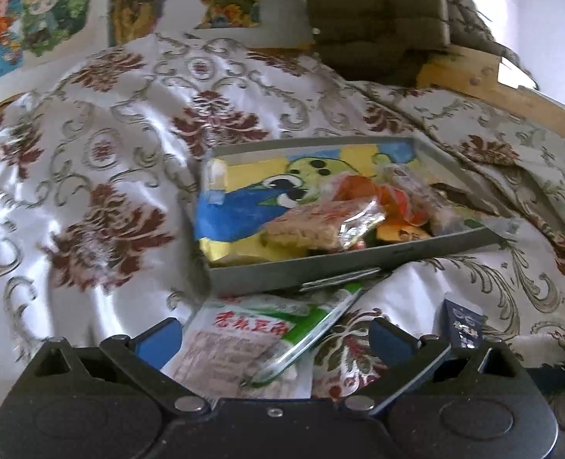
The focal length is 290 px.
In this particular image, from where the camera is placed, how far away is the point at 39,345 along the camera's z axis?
134mm

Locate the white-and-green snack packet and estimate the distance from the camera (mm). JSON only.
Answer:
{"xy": [244, 343], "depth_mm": 183}

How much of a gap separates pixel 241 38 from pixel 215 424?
108.6 centimetres

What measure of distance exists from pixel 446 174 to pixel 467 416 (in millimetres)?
416

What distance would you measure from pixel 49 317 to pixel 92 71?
1.761ft

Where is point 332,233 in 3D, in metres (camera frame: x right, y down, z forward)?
(0.038, 0.003, 0.221)

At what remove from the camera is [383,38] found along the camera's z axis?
23.98 inches

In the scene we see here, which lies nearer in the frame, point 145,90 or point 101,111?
point 101,111

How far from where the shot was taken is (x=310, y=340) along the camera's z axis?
0.173 metres

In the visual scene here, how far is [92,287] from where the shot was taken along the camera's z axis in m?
0.176

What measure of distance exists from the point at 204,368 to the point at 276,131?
0.402 meters

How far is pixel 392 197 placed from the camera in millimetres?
271

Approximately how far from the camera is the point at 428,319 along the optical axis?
0.197m

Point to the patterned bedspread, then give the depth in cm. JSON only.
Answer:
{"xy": [77, 185], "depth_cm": 30.7}

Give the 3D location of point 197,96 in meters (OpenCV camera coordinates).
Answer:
(-0.144, -0.232, 0.450)

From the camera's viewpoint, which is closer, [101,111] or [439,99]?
[101,111]

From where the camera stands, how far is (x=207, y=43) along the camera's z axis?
0.547 meters

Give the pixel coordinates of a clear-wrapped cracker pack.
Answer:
(322,226)

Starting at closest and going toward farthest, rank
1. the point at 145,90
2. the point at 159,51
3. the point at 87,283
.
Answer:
1. the point at 87,283
2. the point at 145,90
3. the point at 159,51

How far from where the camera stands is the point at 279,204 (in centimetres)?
33.5
